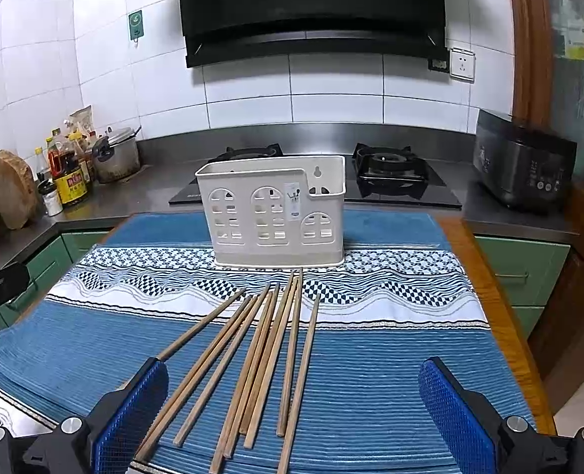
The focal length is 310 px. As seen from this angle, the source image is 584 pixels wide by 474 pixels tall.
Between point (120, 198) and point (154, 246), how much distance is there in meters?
0.50

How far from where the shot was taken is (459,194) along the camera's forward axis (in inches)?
29.26

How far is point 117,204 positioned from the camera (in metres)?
0.85

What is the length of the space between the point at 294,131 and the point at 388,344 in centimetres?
93.8

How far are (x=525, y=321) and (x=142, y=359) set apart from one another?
0.97 meters

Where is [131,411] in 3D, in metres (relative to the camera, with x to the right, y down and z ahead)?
(-0.048, 0.050, 0.072)

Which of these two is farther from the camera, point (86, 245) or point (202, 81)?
point (202, 81)

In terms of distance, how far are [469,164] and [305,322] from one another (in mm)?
1018

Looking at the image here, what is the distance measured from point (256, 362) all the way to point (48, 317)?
1.167 ft

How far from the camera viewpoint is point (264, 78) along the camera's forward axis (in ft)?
3.37

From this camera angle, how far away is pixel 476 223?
0.61 metres

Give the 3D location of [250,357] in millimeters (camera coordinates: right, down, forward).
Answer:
(-42, 120, 292)

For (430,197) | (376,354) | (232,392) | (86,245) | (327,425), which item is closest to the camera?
(327,425)

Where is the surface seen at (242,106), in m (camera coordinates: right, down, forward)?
(-0.184, -0.498, 1.092)

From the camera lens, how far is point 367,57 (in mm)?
935

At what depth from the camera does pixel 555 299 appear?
2.139 feet

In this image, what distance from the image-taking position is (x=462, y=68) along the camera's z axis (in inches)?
34.28

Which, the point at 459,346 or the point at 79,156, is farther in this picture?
the point at 79,156

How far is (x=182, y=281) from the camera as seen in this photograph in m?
0.42

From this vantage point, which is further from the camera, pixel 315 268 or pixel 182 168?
pixel 182 168

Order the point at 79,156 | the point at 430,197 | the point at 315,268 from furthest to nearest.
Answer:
the point at 79,156 > the point at 430,197 > the point at 315,268

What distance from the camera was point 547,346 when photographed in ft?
2.21

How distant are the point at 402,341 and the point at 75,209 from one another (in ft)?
3.52
